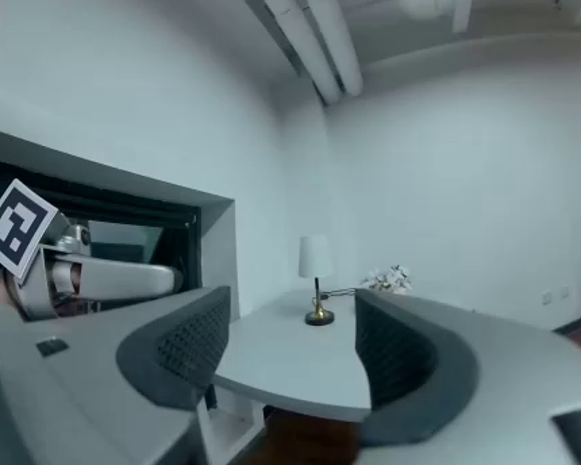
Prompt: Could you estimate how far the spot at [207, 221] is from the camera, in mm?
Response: 1118 millimeters

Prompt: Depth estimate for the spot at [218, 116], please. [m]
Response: 0.945 meters

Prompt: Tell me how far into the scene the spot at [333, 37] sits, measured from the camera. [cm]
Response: 89.8 centimeters

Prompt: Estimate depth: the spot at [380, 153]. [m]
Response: 1.391 meters

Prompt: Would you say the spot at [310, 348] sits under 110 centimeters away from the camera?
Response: yes

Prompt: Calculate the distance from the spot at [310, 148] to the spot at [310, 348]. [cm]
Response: 131.1 centimeters

